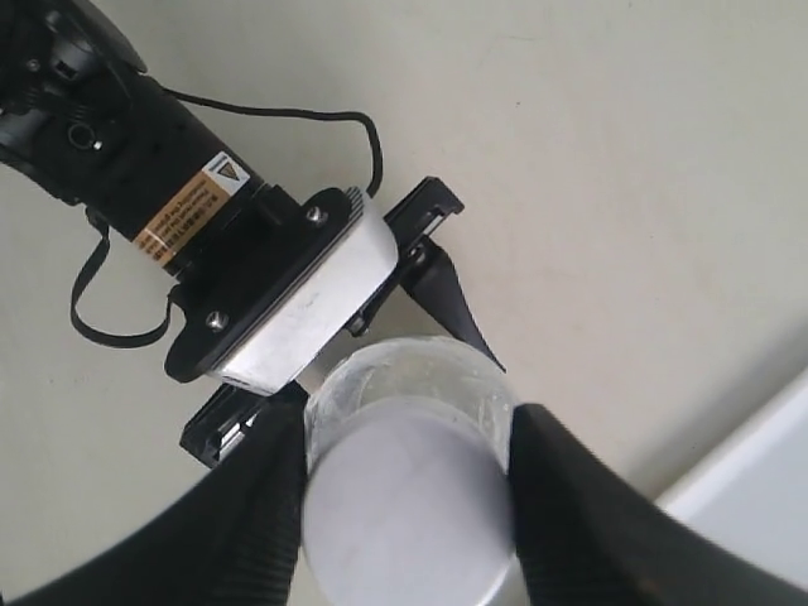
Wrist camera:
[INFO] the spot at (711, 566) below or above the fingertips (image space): Below
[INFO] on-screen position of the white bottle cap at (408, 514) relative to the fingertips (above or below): Below
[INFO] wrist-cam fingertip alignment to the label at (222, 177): Left by 7 centimetres, then up by 2 centimetres
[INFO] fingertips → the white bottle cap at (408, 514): 3 centimetres
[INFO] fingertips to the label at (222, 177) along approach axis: 15 centimetres
